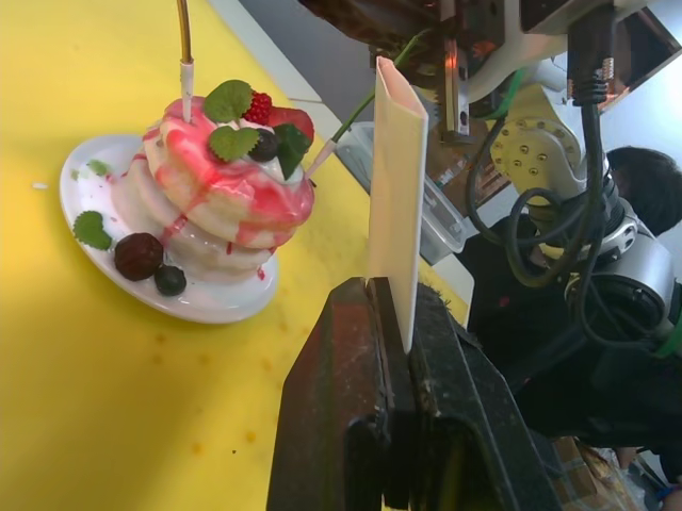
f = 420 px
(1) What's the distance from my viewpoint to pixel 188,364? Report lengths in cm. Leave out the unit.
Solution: 17.7
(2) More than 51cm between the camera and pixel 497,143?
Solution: No
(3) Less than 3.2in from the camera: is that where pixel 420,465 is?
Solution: Yes
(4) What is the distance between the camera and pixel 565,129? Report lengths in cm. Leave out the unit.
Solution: 26.1
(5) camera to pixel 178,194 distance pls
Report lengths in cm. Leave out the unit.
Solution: 17.0
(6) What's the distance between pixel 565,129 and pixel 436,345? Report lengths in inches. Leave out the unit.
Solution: 9.9
